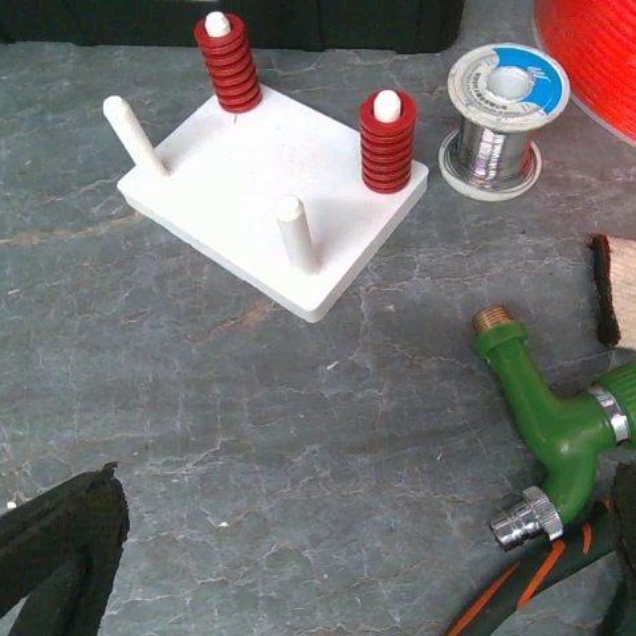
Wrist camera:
Which is closest to the pincers, the green hose nozzle or the solder spool? green hose nozzle
